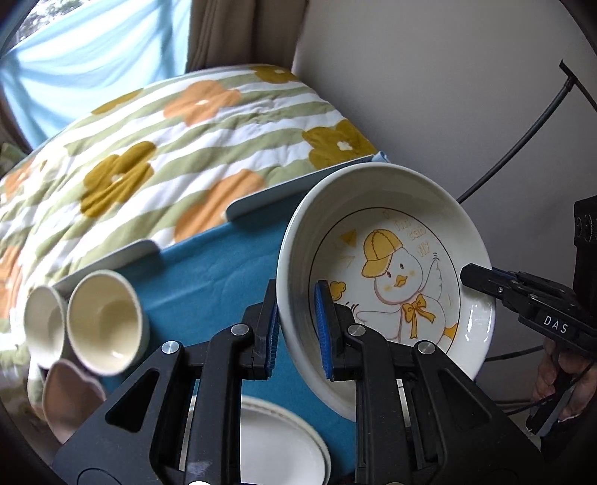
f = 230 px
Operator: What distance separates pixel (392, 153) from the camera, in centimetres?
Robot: That's 79.8 centimetres.
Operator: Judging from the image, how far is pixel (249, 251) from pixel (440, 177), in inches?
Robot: About 27.0 inches.
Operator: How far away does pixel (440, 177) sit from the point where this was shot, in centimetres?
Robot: Looks like 65.6 centimetres.
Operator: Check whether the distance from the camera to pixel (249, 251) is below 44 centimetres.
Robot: yes
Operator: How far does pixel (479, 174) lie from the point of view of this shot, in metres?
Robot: Looks like 0.521 metres.
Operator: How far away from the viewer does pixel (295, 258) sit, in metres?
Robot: That's 0.112 metres.
